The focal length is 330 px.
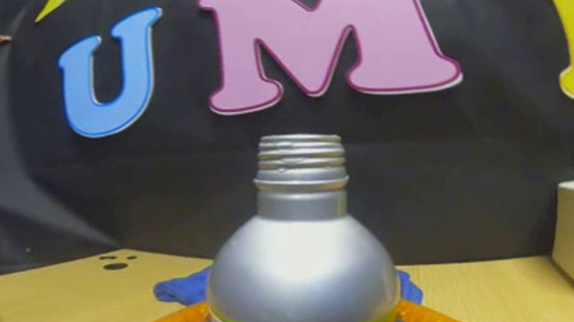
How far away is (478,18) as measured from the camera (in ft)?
1.136

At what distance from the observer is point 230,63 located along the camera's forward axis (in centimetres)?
47.3

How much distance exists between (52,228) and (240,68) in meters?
0.561

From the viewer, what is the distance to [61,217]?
0.561 meters

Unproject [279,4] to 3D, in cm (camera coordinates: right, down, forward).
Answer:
(-1.5, -27.5, 43.9)

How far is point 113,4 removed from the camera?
518 millimetres

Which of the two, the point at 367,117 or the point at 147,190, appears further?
the point at 147,190

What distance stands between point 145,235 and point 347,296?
0.613 m

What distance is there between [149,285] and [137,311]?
10.4 cm

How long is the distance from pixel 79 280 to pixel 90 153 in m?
0.281

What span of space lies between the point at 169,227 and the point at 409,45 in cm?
53.7

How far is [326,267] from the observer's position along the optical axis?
83 mm

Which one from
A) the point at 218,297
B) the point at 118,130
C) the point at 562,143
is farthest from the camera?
the point at 118,130

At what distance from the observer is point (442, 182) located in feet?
1.309

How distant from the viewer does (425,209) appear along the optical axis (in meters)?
0.413

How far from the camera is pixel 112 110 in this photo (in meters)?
0.535

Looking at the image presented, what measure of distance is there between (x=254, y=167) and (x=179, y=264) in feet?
0.903

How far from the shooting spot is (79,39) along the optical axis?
0.547 meters

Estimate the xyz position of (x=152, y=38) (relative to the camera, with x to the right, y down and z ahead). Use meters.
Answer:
(-0.250, -0.259, 0.513)

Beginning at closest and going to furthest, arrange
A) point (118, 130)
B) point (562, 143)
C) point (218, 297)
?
point (218, 297)
point (562, 143)
point (118, 130)

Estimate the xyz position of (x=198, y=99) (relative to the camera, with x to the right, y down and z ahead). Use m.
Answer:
(-0.145, -0.115, 0.500)

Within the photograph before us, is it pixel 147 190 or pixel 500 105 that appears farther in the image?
pixel 147 190

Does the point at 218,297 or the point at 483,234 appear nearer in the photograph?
the point at 218,297
